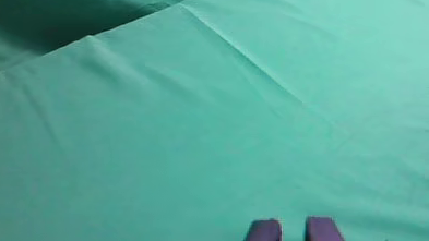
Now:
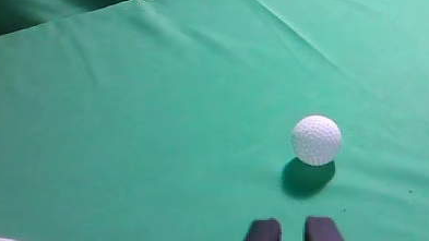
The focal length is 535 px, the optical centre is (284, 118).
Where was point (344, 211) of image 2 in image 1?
out of view
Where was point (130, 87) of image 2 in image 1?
[92, 144]
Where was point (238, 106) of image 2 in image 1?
[206, 156]
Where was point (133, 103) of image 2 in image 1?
[98, 162]
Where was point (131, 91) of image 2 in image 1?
[94, 148]
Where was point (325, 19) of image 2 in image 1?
[284, 46]
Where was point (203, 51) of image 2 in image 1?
[164, 94]
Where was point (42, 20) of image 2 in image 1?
out of view
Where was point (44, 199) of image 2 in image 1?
out of view
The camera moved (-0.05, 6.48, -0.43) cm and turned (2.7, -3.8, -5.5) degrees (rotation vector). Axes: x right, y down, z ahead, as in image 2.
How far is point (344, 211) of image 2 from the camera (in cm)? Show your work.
Same point in image 1: out of view, so can't triangulate
Estimated depth ≈ 39.0 cm
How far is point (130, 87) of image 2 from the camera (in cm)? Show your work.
Same point in image 1: (92, 144)
Lens distortion: small
With the camera's turn undone = (92, 144) rotated by (-2.7, 3.8, 5.5) degrees = (128, 152)
Shift in y = 152 - 87 = 65 px
Pixels from centre = 152 - 118 = 34 px
Depth = (focal length * move down - pixels from centre * move ahead) / shift = (535 * 6.48 - 34 * (-0.43)) / 65 = (3466.8 - (-14.62)) / 65 = 3481.42 / 65 = 53.6 cm
